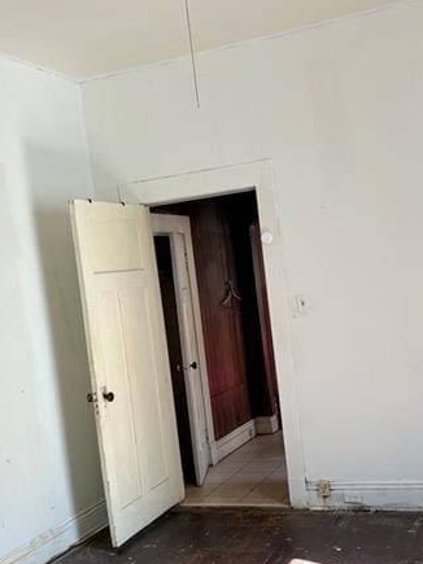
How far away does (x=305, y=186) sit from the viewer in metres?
4.14

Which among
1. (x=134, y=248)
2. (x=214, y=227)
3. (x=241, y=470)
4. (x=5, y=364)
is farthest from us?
(x=214, y=227)

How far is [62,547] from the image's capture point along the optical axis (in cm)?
395

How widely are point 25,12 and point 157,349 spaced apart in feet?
7.00

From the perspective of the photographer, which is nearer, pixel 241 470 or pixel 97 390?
pixel 97 390

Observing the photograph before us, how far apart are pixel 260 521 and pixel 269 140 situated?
2.30 metres

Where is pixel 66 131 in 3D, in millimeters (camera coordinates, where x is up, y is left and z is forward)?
(947, 914, 4502)

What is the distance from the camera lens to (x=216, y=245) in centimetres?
631

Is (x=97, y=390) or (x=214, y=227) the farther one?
(x=214, y=227)

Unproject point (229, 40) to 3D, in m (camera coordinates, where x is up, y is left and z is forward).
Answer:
(1.41, -0.11, 4.18)

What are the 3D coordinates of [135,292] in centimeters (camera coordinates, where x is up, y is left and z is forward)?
(-7, 48, 438)

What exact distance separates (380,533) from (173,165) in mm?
2529

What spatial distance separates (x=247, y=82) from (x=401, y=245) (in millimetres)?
1345

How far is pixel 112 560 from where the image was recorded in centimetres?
379

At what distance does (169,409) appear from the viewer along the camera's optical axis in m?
4.62

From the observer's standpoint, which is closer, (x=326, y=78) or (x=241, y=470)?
(x=326, y=78)

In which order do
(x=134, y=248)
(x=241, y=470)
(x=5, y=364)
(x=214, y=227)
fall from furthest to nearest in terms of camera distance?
(x=214, y=227) → (x=241, y=470) → (x=134, y=248) → (x=5, y=364)

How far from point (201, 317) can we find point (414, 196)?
7.82ft

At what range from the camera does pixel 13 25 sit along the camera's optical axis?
11.7ft

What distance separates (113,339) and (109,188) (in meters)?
1.10

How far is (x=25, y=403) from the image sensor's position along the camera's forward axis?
3.82 metres

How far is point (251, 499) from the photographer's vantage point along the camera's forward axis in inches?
179

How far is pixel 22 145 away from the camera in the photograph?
4.08 metres
